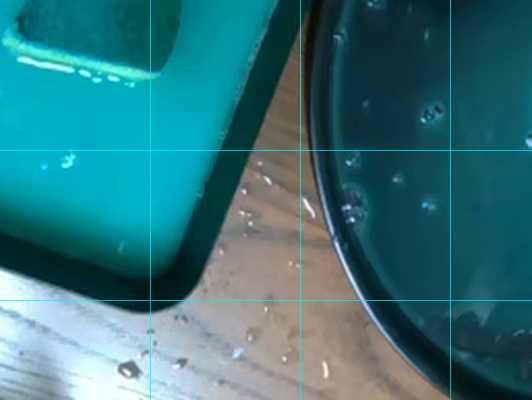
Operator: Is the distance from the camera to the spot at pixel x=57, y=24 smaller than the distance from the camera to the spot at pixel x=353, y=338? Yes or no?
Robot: yes
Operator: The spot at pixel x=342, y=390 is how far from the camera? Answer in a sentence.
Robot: It's about 34.8 centimetres away.
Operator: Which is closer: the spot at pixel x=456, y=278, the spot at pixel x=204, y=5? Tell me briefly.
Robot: Going with the spot at pixel x=204, y=5.
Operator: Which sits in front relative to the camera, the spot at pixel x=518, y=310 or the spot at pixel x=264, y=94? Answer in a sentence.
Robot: The closer one is the spot at pixel x=264, y=94.
